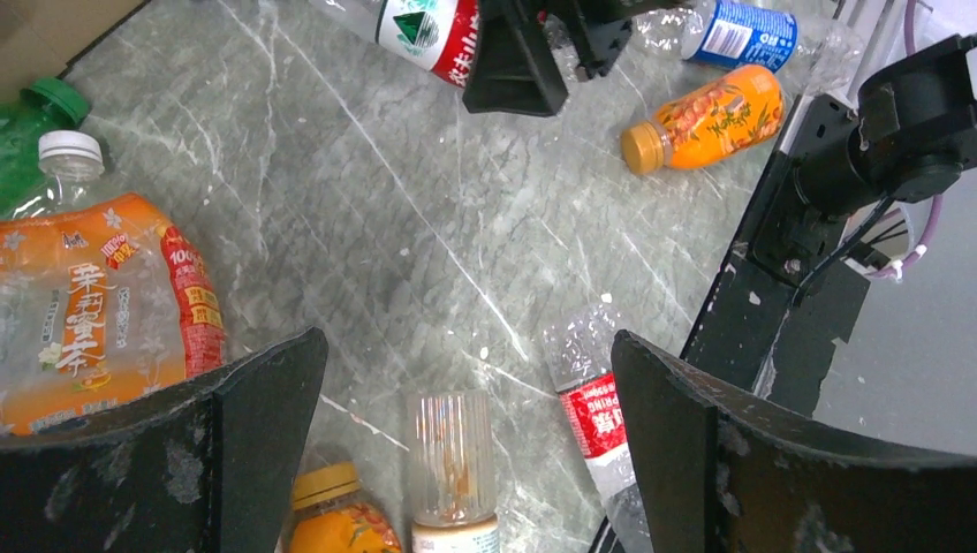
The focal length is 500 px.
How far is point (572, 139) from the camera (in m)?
0.420
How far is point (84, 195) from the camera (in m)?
0.332
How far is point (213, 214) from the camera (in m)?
0.352
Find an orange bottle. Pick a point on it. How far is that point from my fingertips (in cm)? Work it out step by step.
Where the fingertips would meet: at (466, 338), depth ≈ 14.9 cm
Orange bottle: at (724, 118), depth ≈ 37.4 cm
Ahead = object depth - fingertip depth = 37.4 - 14.9 = 22.5 cm
Right of the fingertips ≈ 18.6 cm
Down from the fingertips ≈ -14.0 cm
Total distance = sqrt(ahead^2 + right^2 + down^2) = sqrt(22.5^2 + 18.6^2 + (-14.0)^2) = 32.4 cm
